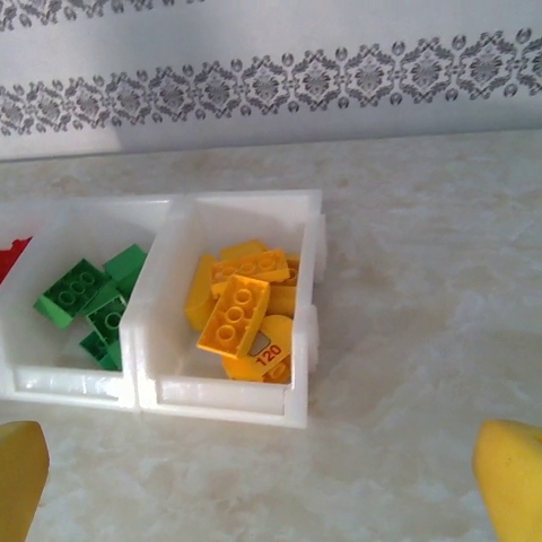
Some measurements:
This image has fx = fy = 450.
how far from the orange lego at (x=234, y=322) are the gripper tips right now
22.9 cm.
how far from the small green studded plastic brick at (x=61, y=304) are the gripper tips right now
31.8 cm.
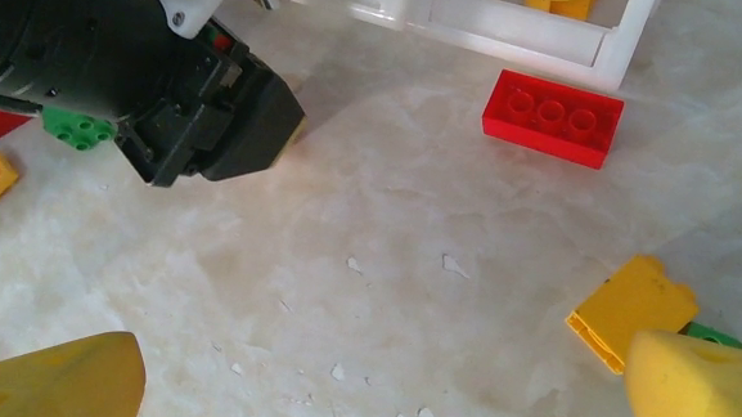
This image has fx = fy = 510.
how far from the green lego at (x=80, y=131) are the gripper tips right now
31.3 cm.
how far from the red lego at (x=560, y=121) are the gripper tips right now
19.4 cm.
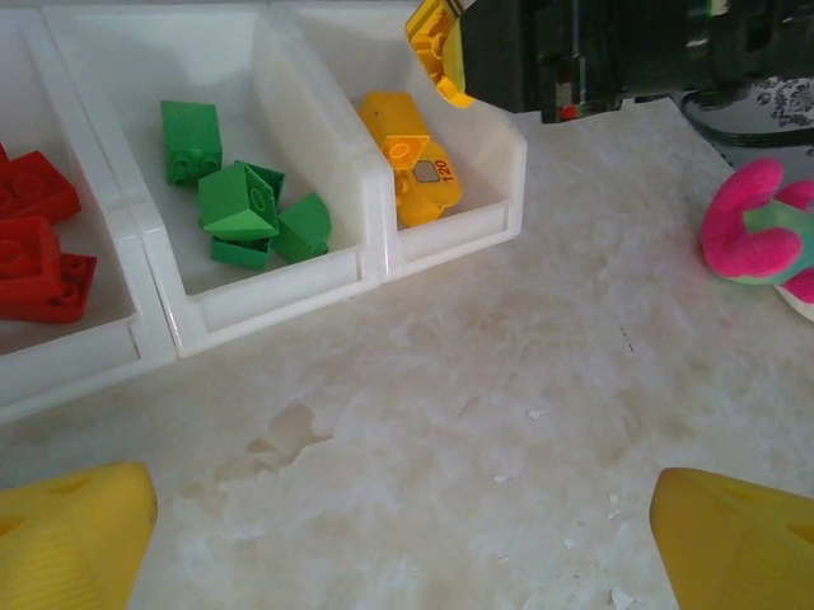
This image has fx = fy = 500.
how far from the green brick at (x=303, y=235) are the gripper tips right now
21.8 cm.
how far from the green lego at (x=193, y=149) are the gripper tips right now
26.4 cm.
